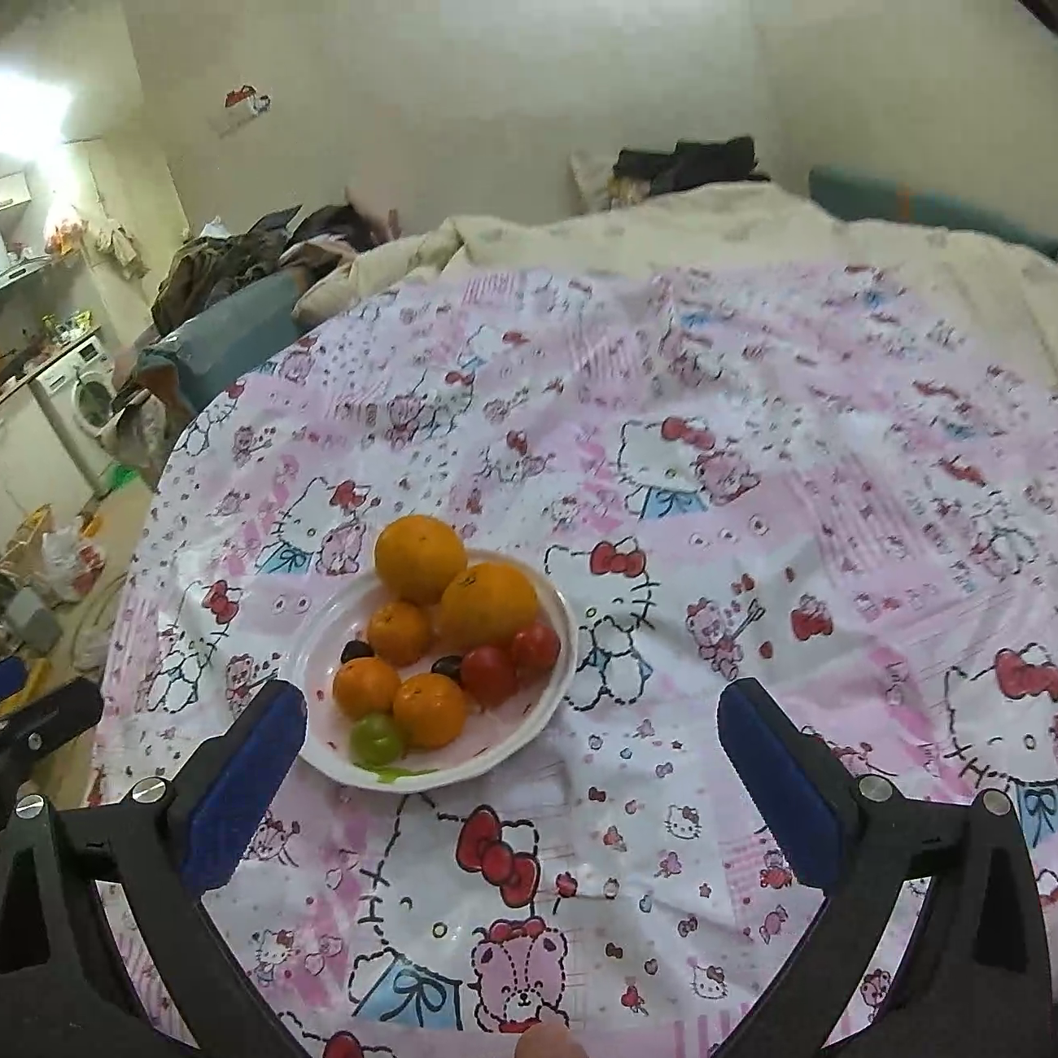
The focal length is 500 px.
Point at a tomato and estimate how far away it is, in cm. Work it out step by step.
Location: (488, 674)
Edge pixels: (471, 651), (505, 699)
Apparent size = √((505 − 471)² + (699 − 651)²) = 59 px
Physical size ≈ 3.5 cm
Distance = focal length × physical size ÷ apparent size = 500 × 3.5 ÷ 59 = 29.7 cm
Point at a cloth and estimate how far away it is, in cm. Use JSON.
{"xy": [791, 479], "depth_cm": 32.7}
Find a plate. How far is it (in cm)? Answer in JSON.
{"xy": [492, 736], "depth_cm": 26.8}
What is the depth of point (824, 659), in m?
0.25
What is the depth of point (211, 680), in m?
0.33
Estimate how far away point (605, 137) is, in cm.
120.8
